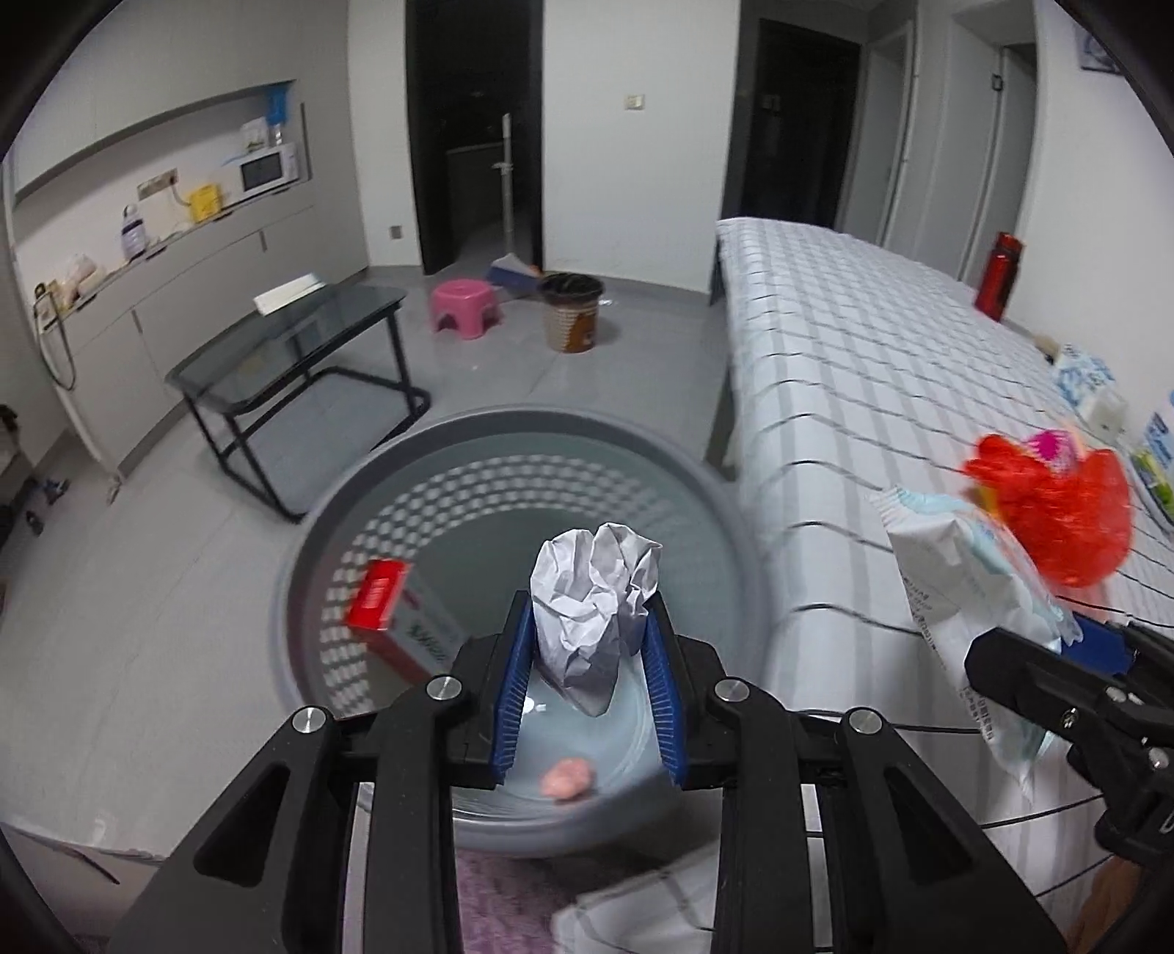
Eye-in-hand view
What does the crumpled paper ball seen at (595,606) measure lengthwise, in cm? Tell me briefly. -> Roughly 4.6 centimetres at its longest.
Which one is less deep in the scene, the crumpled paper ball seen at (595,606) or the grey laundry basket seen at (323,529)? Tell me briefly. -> Looks like the crumpled paper ball.
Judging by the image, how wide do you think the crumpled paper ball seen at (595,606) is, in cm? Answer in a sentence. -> It measures about 2.9 centimetres.
